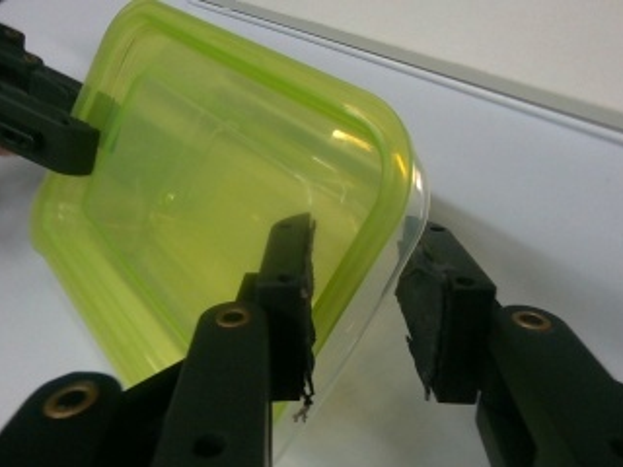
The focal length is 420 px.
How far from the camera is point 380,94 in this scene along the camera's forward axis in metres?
0.219

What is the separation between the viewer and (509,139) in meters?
0.184

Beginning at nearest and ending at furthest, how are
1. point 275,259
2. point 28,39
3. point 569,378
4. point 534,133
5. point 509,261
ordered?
point 569,378, point 275,259, point 509,261, point 534,133, point 28,39

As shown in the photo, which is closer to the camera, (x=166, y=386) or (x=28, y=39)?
(x=166, y=386)

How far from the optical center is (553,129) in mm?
181

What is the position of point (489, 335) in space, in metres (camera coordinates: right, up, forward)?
(0.032, -0.018, 0.076)

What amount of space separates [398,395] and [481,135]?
0.119 m

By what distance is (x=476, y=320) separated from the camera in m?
0.077

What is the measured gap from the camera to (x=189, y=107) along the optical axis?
17.8 cm

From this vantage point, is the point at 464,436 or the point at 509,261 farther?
the point at 509,261

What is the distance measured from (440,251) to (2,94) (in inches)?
6.93

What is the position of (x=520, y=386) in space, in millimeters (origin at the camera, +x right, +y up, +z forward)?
(31, -23, 62)

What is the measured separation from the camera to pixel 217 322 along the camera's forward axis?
0.073 m

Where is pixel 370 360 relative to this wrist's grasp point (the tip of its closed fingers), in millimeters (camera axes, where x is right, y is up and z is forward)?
(12, -40, 41)

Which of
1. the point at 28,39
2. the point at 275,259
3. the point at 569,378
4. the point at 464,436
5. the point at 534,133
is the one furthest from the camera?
the point at 28,39

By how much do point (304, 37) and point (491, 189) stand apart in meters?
0.154

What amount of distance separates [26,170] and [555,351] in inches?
12.23

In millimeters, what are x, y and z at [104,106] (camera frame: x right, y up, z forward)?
(-91, 56, 186)

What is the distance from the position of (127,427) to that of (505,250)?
0.143m

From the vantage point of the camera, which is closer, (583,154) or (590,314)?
(590,314)

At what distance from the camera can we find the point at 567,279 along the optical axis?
14.9 centimetres

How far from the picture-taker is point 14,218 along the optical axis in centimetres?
25.2

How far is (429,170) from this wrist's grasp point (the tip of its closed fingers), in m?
0.093

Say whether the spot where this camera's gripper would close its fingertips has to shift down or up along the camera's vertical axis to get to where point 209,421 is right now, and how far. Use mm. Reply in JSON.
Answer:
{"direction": "down", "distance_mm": 17}

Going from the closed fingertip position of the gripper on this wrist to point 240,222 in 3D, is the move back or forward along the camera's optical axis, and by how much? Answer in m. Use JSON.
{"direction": "forward", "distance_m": 0.056}

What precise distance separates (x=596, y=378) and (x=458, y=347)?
0.078 feet

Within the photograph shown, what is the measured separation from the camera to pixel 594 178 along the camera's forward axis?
16.5cm
